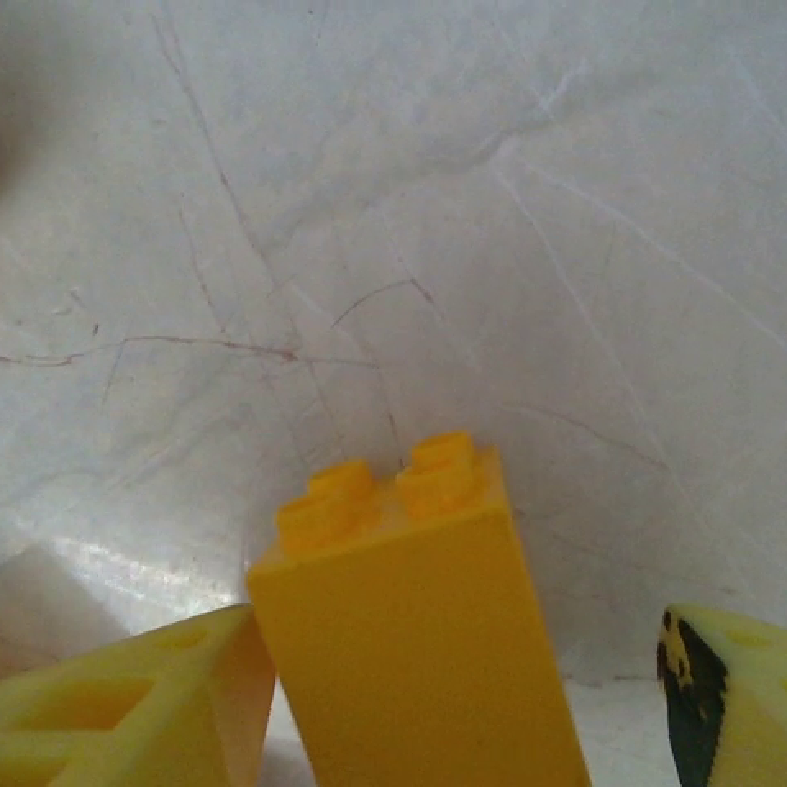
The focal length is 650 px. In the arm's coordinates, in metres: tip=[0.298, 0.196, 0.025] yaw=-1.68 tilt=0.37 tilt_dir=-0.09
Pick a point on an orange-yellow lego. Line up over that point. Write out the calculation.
Orange-yellow lego: at (392, 591)
Going straight down, the gripper lands at: (466, 638)
Error right in the picture: about -0.009 m
Error up in the picture: about 0.014 m
Picture right, in the arm's axes = (cos(yaw), sin(yaw)) = (cos(-1.68), sin(-1.68)) = (-0.109, -0.994)
Picture up, in the arm's axes = (-sin(yaw), cos(yaw)) = (0.994, -0.109)
Move = error right * picture right + error up * picture up = -0.009 * (-0.109, -0.994) + 0.014 * (0.994, -0.109) = (0.015, 0.007) m
Target = tip + move = (0.298, 0.196) + (0.015, 0.007) = (0.313, 0.203) m
Distance to move = sqrt(0.015^2 + 0.007^2) = 0.017 m
Lined up already (within 0.02 m)? 0.017 < 0.02, so yes
